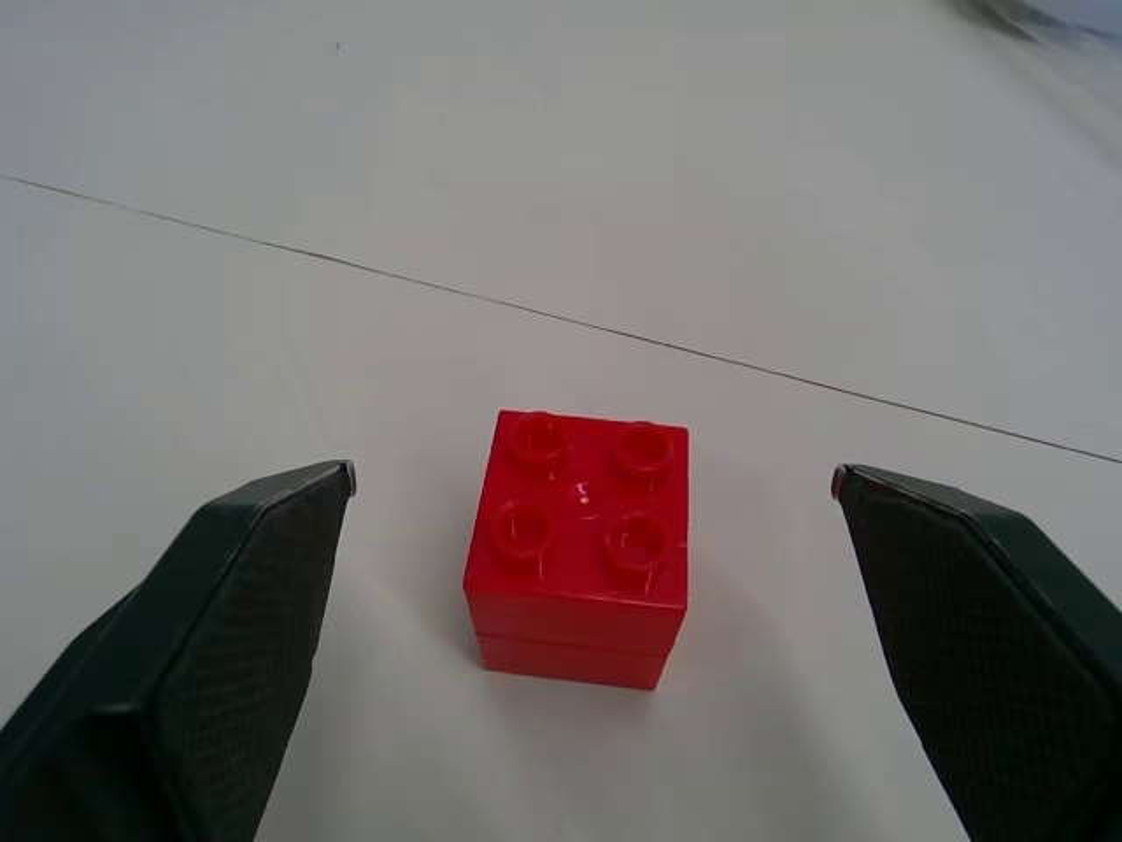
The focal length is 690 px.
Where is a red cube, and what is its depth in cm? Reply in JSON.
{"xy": [579, 544], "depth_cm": 10.1}
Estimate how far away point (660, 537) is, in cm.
10.0
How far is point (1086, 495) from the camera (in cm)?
14.4
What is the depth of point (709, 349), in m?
0.17
